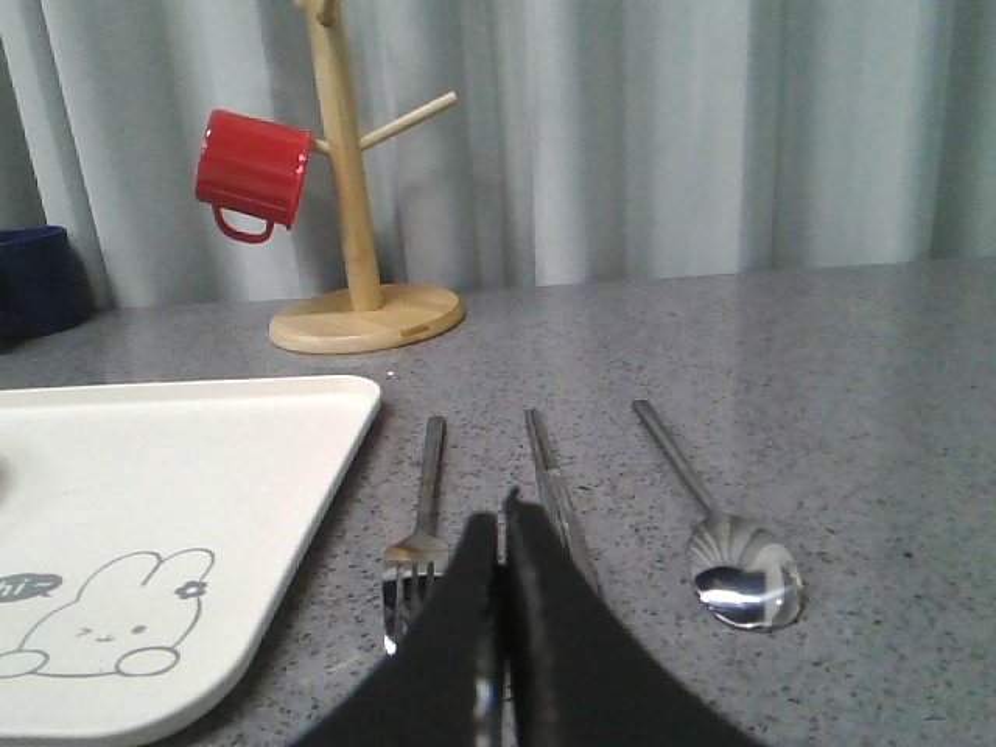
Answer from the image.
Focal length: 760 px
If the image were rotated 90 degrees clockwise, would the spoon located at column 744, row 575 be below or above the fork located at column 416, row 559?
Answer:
below
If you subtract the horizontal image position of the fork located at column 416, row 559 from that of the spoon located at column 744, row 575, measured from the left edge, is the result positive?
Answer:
yes
